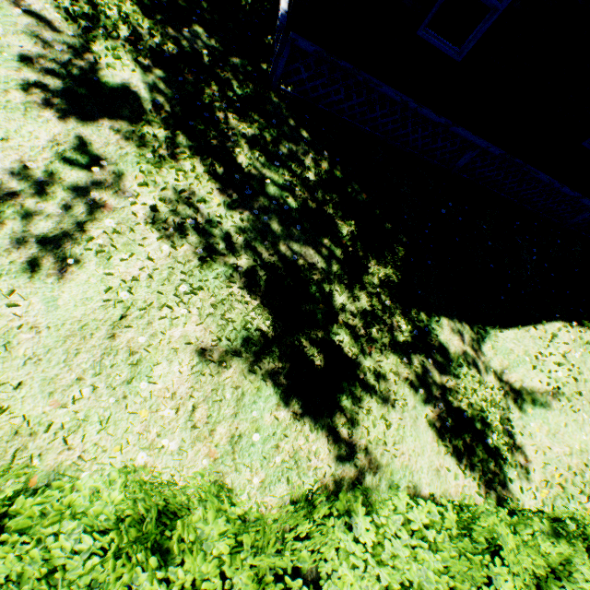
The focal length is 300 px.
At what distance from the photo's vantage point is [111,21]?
4883mm

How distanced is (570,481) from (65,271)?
26.6 feet

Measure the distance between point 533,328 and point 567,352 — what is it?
70 cm

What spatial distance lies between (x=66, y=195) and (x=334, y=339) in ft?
12.9

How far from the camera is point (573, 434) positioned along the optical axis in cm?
521

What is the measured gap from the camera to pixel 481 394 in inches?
207

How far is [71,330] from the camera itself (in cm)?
313

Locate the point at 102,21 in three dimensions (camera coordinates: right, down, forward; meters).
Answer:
(-3.19, -4.54, 4.89)

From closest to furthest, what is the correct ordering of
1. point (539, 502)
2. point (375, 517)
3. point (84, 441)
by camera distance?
point (375, 517) < point (84, 441) < point (539, 502)

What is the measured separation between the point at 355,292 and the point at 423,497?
307 centimetres

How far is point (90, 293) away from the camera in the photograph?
334cm

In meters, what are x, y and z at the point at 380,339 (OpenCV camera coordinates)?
(1.39, 0.73, 4.80)

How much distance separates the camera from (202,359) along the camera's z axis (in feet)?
11.7

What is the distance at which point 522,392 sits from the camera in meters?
5.53

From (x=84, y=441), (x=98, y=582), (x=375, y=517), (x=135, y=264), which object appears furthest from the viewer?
(x=135, y=264)

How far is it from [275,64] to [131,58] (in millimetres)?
2535

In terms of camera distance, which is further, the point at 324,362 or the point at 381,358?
the point at 381,358

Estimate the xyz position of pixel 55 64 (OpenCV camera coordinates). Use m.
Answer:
(-3.43, -3.30, 4.23)

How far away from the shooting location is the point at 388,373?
4613 mm

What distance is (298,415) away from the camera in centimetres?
379

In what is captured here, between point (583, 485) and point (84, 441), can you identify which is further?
point (583, 485)

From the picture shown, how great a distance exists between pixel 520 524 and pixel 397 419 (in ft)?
5.53

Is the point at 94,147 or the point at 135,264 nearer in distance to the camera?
the point at 135,264
